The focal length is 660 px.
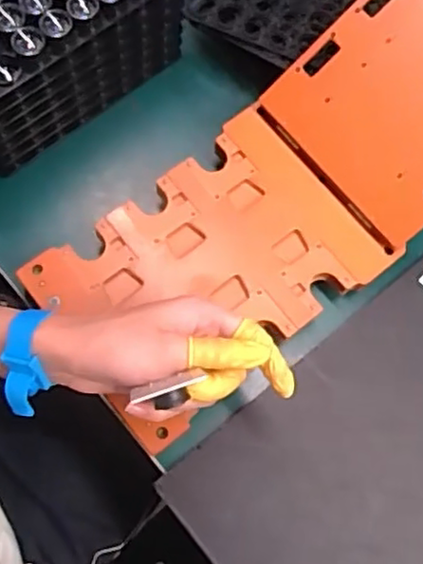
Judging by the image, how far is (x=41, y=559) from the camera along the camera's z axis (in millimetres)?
597

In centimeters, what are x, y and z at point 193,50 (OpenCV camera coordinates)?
(-1.6, -20.2, 58.0)

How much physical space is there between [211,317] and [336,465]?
0.526 ft

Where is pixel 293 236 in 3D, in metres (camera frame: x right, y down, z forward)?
(0.063, -0.035, 0.516)

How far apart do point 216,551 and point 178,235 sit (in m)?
0.231

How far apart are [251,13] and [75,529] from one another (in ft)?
1.575

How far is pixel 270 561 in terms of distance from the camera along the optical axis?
0.464m

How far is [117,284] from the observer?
499 millimetres

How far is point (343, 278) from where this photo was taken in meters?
0.509

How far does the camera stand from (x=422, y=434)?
0.499 metres

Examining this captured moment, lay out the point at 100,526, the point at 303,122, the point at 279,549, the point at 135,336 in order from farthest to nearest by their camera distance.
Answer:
1. the point at 100,526
2. the point at 303,122
3. the point at 279,549
4. the point at 135,336

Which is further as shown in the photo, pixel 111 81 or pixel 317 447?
pixel 111 81

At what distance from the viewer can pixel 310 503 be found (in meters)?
0.481

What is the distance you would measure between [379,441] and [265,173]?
0.223m

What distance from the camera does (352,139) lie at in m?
0.509

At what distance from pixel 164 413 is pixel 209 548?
121 millimetres

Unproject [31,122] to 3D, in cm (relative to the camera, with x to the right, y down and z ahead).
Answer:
(-14.0, -12.5, 51.5)

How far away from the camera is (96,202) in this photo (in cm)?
54.9

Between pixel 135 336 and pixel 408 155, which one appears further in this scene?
pixel 408 155

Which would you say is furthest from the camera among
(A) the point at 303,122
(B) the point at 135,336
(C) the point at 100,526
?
(C) the point at 100,526

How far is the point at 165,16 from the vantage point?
52.6 cm

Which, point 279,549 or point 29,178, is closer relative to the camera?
point 279,549

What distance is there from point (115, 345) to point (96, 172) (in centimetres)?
20.9
